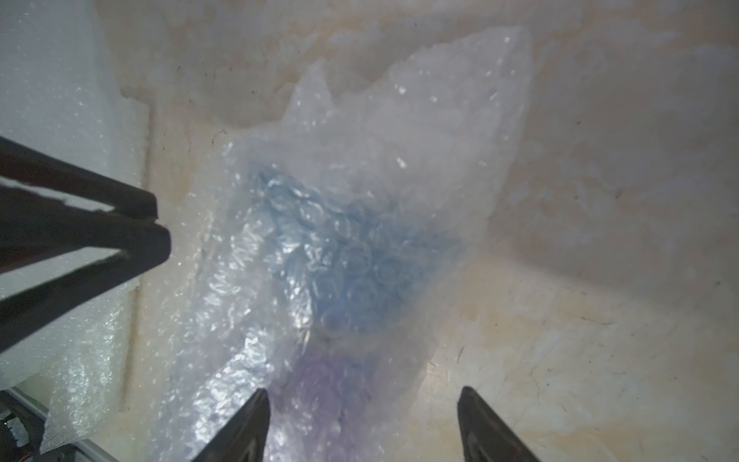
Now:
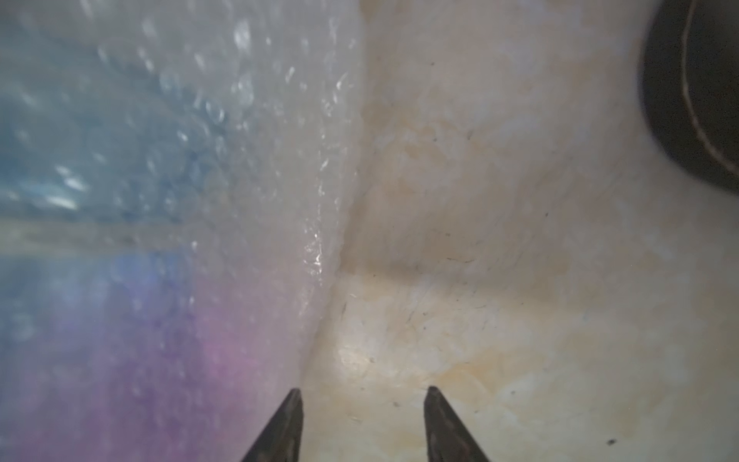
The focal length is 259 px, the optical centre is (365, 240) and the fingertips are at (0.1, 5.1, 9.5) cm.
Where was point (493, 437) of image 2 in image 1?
out of view
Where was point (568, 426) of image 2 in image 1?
out of view
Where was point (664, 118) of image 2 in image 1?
out of view
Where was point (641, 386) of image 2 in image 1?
out of view
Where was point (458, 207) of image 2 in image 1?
[599, 266]
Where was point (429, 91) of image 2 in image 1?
[573, 149]
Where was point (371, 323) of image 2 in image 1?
[488, 370]
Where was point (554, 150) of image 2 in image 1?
[731, 213]
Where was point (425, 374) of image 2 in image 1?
[544, 430]
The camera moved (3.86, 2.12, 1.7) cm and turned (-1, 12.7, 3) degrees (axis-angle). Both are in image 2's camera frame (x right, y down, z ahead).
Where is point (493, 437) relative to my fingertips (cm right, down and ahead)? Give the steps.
In image 1: out of view, so can't triangulate
Depth ≈ 16.0 cm
Right of the camera ≈ 7.9 cm
Down from the camera ≈ 11.4 cm
From the fingertips = (right, down, depth) − fingertips = (7.9, 11.4, 16.0) − (0.1, 5.1, 9.5) = (7.8, 6.3, 6.5) cm
Between the fingers? no
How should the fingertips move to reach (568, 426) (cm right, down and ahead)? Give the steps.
In image 1: out of view, so can't triangulate
Depth ≈ 15.5 cm
Right of the camera ≈ 12.2 cm
Down from the camera ≈ 10.4 cm
From the fingertips = (right, down, depth) − fingertips = (12.2, 10.4, 15.5) − (0.1, 5.1, 9.5) = (12.1, 5.3, 6.0) cm
Between the fingers? no
